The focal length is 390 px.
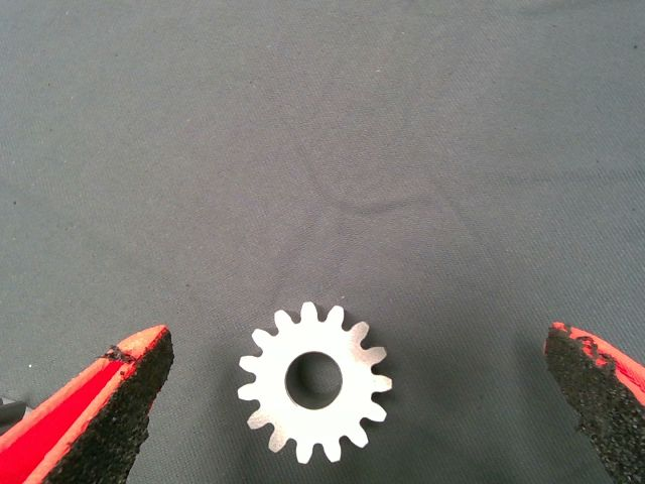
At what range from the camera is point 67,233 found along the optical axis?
0.479ft

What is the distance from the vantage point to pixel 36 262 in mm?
145

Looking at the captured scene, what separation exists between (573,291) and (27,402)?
0.194m

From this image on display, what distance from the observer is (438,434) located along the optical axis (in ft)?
0.411

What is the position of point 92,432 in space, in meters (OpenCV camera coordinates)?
(-0.040, 0.033, 0.064)

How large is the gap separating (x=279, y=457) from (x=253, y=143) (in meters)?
0.111

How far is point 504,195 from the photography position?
0.452 ft

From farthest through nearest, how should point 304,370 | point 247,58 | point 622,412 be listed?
point 247,58 → point 304,370 → point 622,412

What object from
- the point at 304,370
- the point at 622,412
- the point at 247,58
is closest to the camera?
the point at 622,412

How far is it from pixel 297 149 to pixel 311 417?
9.2 centimetres

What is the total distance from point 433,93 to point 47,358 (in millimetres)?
172

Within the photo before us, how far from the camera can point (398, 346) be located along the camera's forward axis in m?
0.131

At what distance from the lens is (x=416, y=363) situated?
130mm

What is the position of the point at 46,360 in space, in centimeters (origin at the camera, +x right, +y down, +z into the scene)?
(-10.2, 4.5, 13.8)

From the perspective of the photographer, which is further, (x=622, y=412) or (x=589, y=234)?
(x=589, y=234)

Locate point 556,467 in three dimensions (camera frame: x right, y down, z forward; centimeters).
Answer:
(7.2, 7.3, 12.1)

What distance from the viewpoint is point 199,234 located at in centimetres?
14.3

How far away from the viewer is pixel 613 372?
0.074 meters

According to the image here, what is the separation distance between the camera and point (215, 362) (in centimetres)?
13.5

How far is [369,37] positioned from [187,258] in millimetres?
110

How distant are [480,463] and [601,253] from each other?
3.21 inches

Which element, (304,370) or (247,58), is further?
(247,58)

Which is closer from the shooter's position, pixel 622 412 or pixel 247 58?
pixel 622 412
